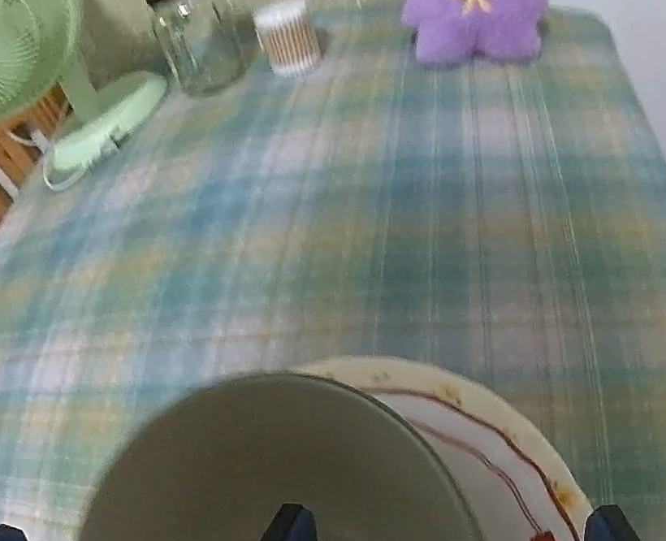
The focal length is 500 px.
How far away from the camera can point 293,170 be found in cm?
40.2

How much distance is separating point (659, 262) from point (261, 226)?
274 millimetres

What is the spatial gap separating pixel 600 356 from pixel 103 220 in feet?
1.418

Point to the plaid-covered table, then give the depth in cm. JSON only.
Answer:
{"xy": [372, 219], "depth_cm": 34.3}

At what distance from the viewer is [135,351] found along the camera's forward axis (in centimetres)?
33.4

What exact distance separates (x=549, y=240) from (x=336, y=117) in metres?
0.225

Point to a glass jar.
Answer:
[197, 36]

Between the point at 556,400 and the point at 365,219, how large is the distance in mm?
176

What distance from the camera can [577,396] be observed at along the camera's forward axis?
0.229 metres

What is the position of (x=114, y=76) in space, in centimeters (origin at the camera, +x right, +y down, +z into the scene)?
(-34.2, -30.6, 67.6)

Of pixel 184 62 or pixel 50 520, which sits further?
pixel 184 62

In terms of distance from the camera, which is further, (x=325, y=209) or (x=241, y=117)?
(x=241, y=117)

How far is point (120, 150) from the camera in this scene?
1.723 ft

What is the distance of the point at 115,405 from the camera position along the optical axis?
312mm

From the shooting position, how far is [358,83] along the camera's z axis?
46.4 centimetres

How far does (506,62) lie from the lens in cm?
43.5

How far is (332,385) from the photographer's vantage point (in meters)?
0.125

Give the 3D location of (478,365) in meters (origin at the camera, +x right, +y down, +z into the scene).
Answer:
(0.078, 0.050, 0.256)

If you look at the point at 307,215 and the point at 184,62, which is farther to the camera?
the point at 184,62
